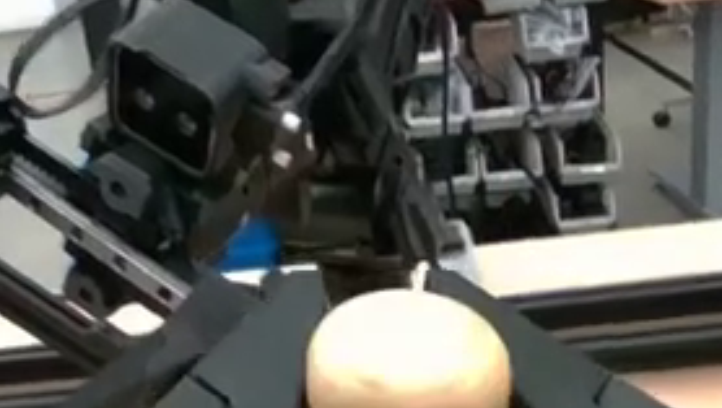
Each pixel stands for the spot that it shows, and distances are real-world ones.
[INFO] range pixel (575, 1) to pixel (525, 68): 0.20 m
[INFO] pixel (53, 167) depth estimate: 0.30 m
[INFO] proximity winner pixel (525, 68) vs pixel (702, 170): pixel (525, 68)
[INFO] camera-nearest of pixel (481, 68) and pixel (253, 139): pixel (253, 139)
